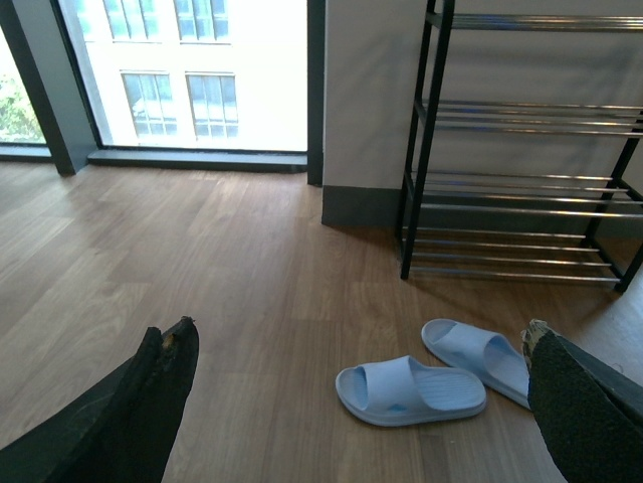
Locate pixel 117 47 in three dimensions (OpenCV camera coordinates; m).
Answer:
(-0.789, -0.768, 1.533)

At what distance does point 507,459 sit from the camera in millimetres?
576

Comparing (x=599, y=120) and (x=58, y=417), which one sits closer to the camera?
(x=58, y=417)

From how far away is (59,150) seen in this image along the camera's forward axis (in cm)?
142.4

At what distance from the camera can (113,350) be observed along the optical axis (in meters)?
0.737

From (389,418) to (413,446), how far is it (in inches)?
2.02

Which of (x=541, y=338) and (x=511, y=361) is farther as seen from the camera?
(x=511, y=361)

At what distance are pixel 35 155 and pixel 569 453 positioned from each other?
1.900 m

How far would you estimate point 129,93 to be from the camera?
1.623m

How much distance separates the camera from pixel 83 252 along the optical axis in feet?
3.334

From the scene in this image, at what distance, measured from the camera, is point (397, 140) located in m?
1.000

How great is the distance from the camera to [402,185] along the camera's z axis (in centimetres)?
106.1

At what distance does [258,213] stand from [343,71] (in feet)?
1.513

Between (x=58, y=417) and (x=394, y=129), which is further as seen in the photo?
(x=394, y=129)

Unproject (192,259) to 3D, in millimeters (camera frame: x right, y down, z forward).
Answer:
(-315, 30, 981)

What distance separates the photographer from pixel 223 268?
0.946 metres

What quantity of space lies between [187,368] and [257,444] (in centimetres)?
57.3
